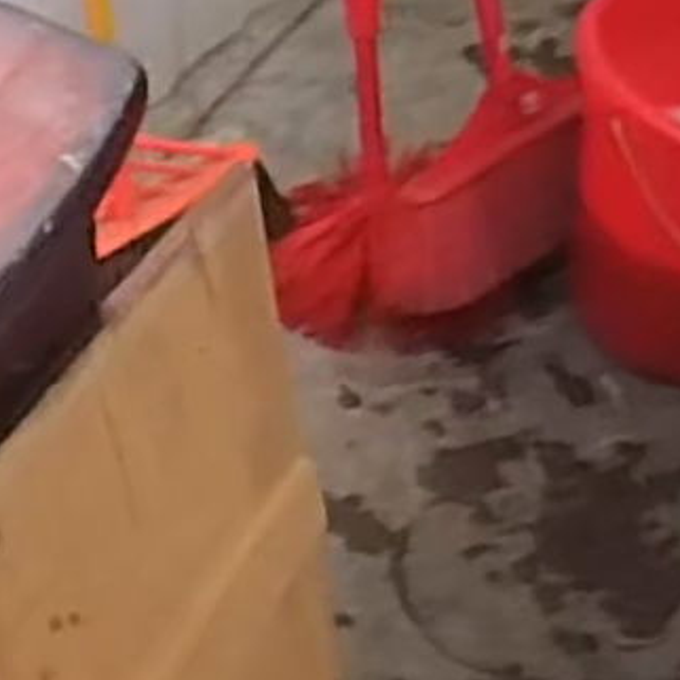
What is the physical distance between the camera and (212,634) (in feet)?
3.002

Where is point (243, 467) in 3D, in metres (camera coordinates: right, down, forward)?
(-0.056, 0.075, 0.935)

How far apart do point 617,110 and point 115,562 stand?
2.230ft

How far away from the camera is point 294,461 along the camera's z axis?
979mm

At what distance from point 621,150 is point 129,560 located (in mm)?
655

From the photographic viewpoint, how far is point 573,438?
1.411m

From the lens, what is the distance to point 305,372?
1.402m

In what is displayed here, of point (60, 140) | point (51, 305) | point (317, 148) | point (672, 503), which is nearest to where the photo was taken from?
point (60, 140)

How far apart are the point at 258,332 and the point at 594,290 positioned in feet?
1.891

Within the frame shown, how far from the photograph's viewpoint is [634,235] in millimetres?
1350

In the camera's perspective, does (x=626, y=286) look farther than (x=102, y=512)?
Yes

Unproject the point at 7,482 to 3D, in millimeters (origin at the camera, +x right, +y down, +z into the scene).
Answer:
(-148, 63, 702)

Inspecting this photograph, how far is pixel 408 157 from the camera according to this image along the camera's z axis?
1643 millimetres

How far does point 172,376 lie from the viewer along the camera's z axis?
0.846 m

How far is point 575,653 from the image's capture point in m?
1.218

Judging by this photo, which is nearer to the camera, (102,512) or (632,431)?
(102,512)

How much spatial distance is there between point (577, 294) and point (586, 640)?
366 mm

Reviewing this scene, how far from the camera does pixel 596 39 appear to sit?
1.334 meters

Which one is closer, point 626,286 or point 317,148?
point 626,286

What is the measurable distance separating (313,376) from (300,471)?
1.415ft

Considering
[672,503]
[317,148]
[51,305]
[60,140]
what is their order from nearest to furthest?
[60,140] < [51,305] < [672,503] < [317,148]

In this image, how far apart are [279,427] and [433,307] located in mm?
496

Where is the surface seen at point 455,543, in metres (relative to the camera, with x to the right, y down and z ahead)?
(0.093, 0.165, 1.301)
